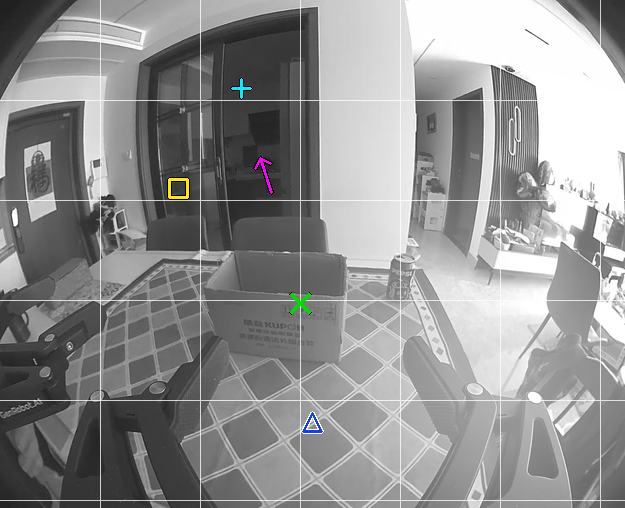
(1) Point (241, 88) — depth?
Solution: 227.2 cm
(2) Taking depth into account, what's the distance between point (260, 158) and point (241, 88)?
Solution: 99.9 cm
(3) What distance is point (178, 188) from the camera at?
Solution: 170.0 cm
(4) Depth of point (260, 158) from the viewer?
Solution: 275.4 cm
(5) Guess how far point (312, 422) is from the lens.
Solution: 30.5 cm
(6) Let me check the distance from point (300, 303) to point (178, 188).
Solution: 189.9 cm
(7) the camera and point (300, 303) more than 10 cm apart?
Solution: yes
